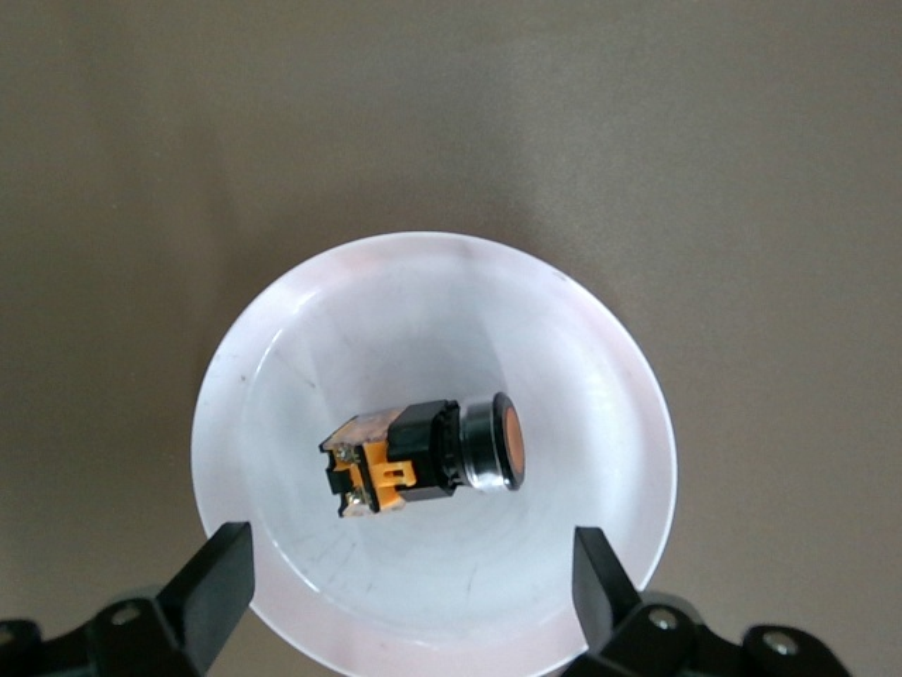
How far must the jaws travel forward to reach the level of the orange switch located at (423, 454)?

2.1 centimeters

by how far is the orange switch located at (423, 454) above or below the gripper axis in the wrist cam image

1.9 centimeters up

